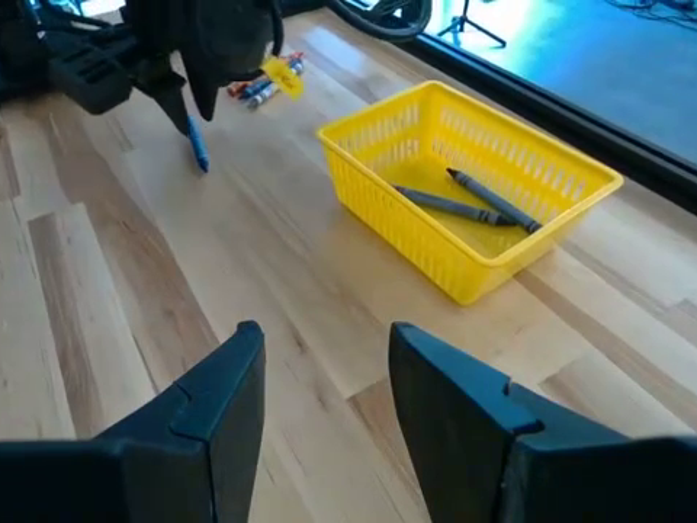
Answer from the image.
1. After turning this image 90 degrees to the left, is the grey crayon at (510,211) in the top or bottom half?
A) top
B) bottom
A)
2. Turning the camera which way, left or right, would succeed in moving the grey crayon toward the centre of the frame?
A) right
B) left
A)
